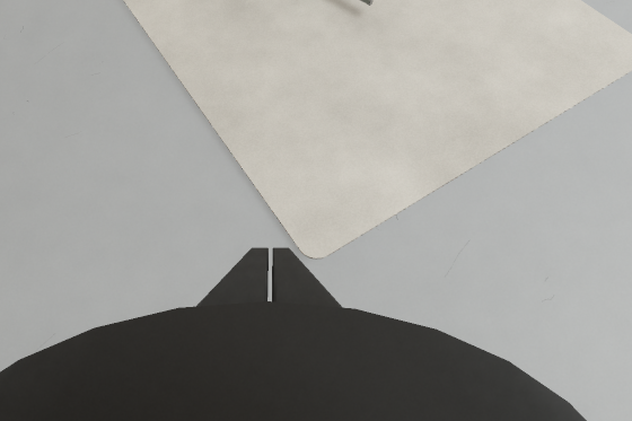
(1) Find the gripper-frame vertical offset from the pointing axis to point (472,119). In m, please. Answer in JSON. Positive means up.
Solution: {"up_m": 0.022}
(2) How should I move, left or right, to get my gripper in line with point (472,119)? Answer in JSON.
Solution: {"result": "right"}
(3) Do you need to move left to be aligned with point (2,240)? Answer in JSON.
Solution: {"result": true}
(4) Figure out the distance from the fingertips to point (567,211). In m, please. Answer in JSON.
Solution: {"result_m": 0.150}
